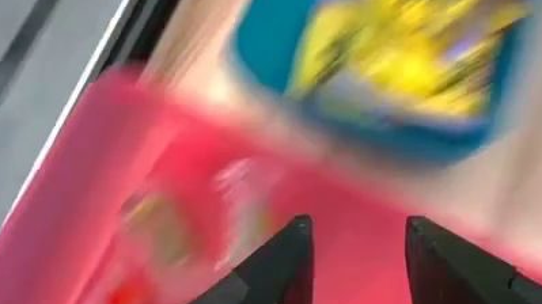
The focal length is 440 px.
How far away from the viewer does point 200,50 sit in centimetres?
29.1

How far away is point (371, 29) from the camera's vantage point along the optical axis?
0.238 metres

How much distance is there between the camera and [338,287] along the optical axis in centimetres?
22.9

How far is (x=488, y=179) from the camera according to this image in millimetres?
222

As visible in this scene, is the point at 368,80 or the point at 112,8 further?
the point at 112,8

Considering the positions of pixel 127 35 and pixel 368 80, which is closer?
pixel 368 80

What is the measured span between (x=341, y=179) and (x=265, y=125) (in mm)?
57

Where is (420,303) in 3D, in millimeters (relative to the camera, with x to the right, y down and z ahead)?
(32, 32, 90)

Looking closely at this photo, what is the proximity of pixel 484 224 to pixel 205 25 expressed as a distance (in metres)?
0.209

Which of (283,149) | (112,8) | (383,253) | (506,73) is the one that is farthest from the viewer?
(112,8)

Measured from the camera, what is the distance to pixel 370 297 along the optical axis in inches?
8.79

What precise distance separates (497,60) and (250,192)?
14.3cm

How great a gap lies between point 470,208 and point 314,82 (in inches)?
4.31

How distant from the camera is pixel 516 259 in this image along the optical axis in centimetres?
20.9

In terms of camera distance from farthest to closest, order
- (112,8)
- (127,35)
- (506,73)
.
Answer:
(112,8)
(127,35)
(506,73)

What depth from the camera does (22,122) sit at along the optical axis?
140.3 cm

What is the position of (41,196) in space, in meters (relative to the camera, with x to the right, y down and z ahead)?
(-0.108, 0.021, 0.221)

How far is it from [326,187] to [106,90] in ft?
0.402

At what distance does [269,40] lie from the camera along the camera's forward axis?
23.4cm

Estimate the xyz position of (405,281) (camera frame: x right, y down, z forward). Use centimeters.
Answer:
(7.0, 6.7, 22.0)

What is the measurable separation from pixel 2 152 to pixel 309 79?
4.604 feet

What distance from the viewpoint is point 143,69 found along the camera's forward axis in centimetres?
29.8
